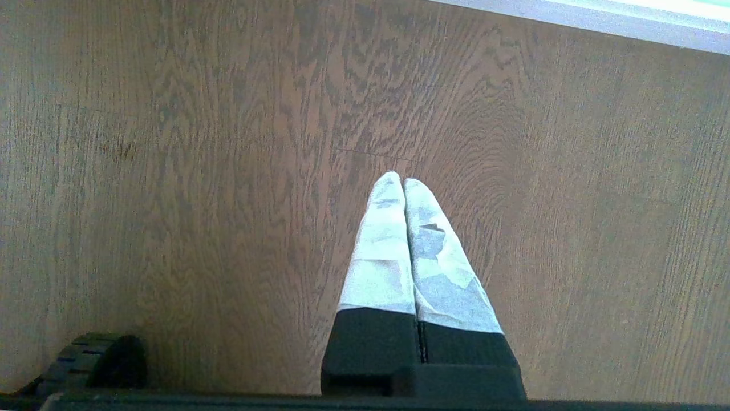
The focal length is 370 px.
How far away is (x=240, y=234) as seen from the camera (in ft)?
1.788

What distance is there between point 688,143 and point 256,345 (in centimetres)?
72.9

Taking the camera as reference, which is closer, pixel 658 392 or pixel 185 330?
pixel 185 330

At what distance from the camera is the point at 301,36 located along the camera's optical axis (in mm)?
501

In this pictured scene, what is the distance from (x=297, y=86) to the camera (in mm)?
513

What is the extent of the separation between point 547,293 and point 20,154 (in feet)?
2.675

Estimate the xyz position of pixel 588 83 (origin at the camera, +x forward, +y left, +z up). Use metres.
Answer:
(0.525, -0.319, 0.181)

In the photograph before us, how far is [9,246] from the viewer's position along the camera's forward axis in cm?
53.4

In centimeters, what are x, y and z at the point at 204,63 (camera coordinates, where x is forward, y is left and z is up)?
(50.4, 22.5, 20.1)

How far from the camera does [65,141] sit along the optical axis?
51.5cm

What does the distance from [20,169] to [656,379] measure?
1060 mm

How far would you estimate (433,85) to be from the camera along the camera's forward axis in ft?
1.701

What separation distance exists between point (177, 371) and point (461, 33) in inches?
26.07

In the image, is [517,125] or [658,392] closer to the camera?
[517,125]

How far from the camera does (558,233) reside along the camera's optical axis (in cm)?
57.0

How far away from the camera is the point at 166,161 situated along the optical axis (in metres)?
0.523

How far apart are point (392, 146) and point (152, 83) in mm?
348

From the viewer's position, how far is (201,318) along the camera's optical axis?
563 mm

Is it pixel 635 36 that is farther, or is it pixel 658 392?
pixel 658 392

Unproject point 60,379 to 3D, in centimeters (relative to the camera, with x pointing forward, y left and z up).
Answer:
(43.0, 36.3, -20.1)

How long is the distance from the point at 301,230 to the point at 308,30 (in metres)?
0.282
